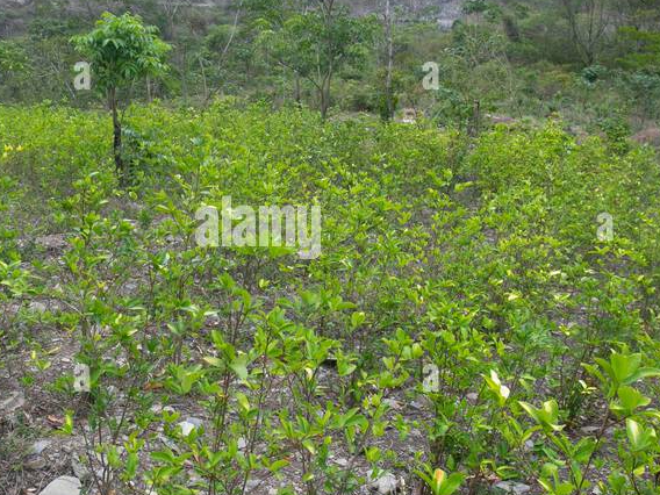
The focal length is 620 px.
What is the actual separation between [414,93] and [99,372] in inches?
680

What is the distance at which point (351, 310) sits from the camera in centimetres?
364

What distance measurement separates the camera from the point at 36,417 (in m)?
3.17

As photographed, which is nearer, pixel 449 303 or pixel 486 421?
pixel 486 421

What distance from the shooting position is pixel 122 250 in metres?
3.73

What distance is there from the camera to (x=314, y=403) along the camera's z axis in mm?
2808

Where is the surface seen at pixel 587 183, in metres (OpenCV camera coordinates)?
(2.80, -0.68, 7.34)

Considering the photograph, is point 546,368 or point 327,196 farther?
point 327,196

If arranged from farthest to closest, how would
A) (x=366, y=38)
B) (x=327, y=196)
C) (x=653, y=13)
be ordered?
(x=653, y=13) → (x=366, y=38) → (x=327, y=196)

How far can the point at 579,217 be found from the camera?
552cm

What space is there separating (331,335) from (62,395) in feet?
5.95

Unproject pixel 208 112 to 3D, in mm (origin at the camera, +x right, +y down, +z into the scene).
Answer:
(-2311, -2460, 11361)

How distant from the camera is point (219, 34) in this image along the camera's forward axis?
24.1 metres

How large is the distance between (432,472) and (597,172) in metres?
7.15

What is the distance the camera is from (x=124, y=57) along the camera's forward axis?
253 inches

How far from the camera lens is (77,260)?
304 centimetres

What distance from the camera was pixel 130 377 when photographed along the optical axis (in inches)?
127

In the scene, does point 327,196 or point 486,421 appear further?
point 327,196

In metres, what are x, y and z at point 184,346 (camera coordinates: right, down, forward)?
(-0.99, 0.67, 4.00)

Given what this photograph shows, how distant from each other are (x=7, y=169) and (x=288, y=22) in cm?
656

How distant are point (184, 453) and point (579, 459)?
1219 millimetres

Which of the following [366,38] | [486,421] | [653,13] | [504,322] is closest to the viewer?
[486,421]

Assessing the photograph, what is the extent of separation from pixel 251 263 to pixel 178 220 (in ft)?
3.55
